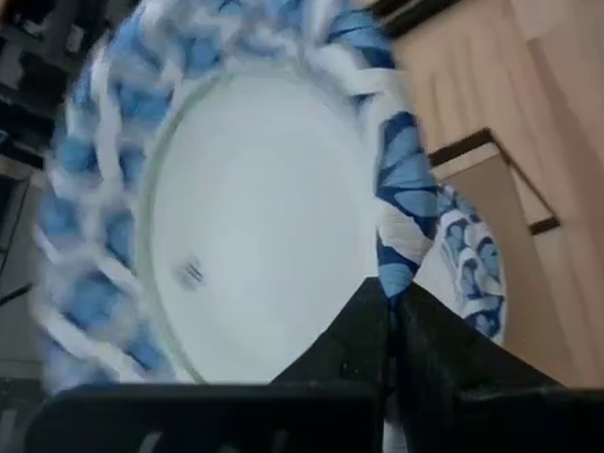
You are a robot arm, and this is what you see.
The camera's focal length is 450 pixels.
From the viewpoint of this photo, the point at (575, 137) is 39.5 cm away.
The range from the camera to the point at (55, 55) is 371.9 cm.
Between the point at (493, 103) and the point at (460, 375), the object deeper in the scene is the point at (493, 103).
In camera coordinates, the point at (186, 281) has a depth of 18.1 cm.
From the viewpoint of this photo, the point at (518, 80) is 45.8 cm away.
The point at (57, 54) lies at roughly 372.9 cm from the camera.
